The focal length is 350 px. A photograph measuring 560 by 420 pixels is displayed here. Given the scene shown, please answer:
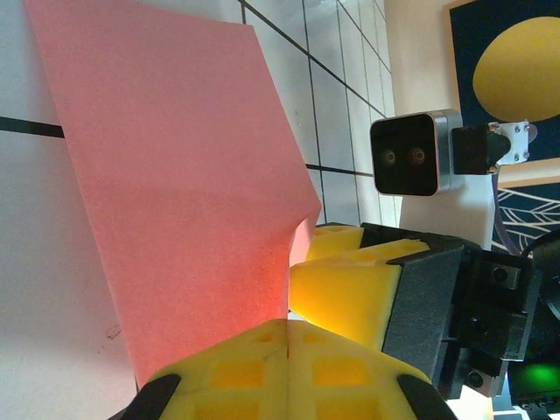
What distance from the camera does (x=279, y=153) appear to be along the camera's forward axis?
22.7 cm

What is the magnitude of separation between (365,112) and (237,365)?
433mm

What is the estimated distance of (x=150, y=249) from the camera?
138 mm

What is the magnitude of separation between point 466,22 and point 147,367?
2.553 feet

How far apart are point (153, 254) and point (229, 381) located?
79 mm

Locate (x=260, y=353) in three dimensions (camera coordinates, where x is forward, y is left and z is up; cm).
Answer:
(7.3, 0.4, -3.0)

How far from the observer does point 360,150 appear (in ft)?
1.379

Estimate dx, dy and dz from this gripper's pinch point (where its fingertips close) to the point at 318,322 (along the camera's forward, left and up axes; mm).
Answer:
(30, -13, -5)

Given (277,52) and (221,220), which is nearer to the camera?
(221,220)

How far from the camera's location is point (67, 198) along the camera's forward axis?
113 mm

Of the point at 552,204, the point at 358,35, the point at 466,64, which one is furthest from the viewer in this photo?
the point at 466,64

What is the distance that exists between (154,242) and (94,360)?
0.046 metres

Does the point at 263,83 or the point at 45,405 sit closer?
the point at 45,405

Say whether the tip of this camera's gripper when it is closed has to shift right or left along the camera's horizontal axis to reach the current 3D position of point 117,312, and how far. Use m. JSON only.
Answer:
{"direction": "left", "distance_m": 0.060}

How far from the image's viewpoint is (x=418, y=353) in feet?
0.421

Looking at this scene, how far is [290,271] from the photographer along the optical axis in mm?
130

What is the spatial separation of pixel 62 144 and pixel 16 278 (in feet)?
0.144

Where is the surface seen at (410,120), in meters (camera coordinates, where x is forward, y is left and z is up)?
(0.169, -0.065, 0.045)

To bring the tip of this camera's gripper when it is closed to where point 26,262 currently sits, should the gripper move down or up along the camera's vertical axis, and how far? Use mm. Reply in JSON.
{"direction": "up", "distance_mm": 19}

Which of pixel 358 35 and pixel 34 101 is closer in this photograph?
pixel 34 101

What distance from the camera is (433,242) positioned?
14.7 centimetres

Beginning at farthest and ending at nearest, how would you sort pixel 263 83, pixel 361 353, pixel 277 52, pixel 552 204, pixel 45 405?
pixel 552 204, pixel 277 52, pixel 263 83, pixel 45 405, pixel 361 353

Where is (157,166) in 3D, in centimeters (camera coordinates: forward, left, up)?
(14.5, 5.1, 1.9)

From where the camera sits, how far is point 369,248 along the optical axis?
0.142m

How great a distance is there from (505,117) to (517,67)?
89 mm

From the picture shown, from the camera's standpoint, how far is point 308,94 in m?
0.294

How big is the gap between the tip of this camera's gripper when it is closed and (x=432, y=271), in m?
0.066
